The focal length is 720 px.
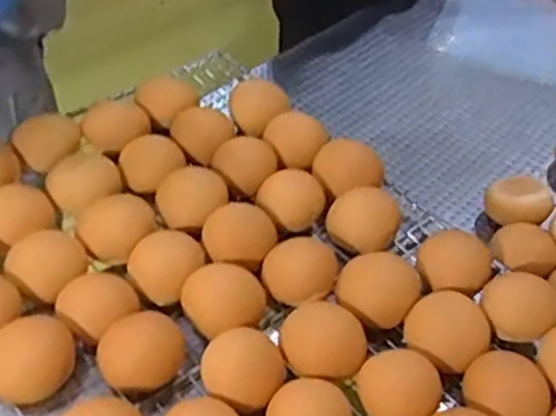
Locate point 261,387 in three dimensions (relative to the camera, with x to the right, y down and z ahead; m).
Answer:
(-0.014, 0.165, 0.653)

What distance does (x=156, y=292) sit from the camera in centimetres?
75.2

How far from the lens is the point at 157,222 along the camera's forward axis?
81.8 centimetres

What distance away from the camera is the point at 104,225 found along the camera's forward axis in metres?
0.79

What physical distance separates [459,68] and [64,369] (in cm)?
76.3

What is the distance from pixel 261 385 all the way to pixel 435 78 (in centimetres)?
64.4

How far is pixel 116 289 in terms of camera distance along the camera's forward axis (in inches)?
28.69

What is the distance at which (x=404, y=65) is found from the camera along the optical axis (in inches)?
44.37

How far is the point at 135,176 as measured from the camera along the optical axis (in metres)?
0.88

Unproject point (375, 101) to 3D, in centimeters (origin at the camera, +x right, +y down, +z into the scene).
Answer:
(14.5, -15.5, 105.8)

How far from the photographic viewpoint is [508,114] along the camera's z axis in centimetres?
103.4

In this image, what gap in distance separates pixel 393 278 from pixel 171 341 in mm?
230

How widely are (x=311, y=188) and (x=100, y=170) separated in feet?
0.80

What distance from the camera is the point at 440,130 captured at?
1013mm

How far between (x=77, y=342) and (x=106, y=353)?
0.04 metres

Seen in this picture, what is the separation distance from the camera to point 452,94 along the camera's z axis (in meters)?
1.08

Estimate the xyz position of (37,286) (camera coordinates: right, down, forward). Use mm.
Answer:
(-242, 82, 748)

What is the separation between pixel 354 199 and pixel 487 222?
204 mm
